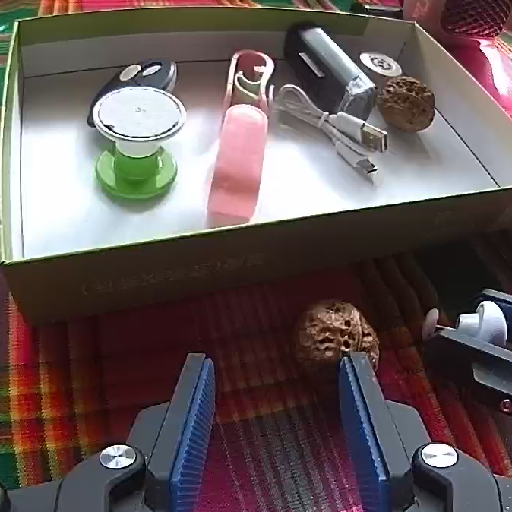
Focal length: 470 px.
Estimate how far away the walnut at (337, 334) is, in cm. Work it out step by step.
Physical size ≈ 2.5 cm
Endpoints: (295, 338), (375, 331)
Size in the image = √((375 − 295)² + (338 − 331)²) = 80 px
Distance from the camera = focal length × physical size ÷ size in the image = 470 × 2.5 ÷ 80 = 14.7 cm
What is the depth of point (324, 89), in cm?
22.9
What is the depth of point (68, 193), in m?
0.170
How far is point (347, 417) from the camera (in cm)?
10.4
